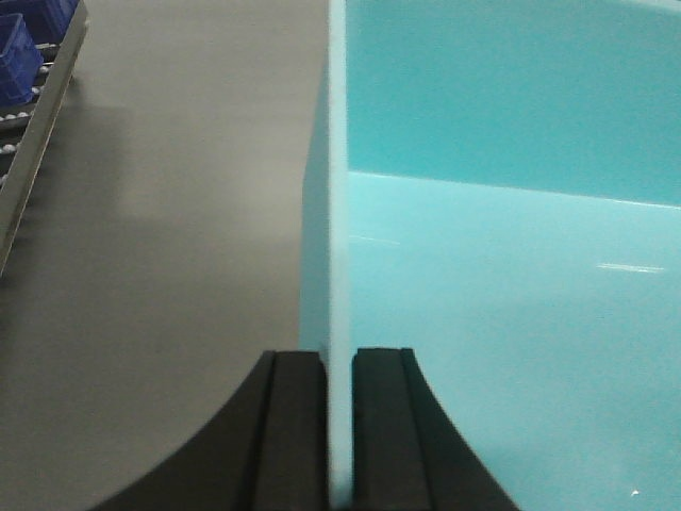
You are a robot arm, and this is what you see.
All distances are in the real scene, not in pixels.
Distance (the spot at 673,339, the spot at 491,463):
10.6 cm
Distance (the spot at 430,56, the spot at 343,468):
16.6 cm
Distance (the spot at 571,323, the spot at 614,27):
12.0 cm
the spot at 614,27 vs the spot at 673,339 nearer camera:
the spot at 614,27
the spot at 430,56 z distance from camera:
20.3 cm
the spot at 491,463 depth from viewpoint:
20.3 cm
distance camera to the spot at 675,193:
29.5 cm
